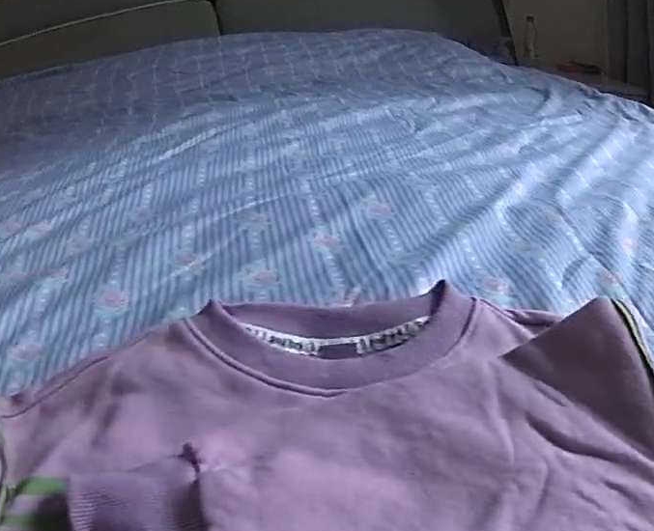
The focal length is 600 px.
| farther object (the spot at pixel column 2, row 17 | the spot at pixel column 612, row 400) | The spot at pixel column 2, row 17 |
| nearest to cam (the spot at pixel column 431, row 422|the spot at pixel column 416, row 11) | The spot at pixel column 431, row 422 |
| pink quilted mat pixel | Not in this picture |
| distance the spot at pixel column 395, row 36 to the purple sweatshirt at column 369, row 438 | 146.3 centimetres |
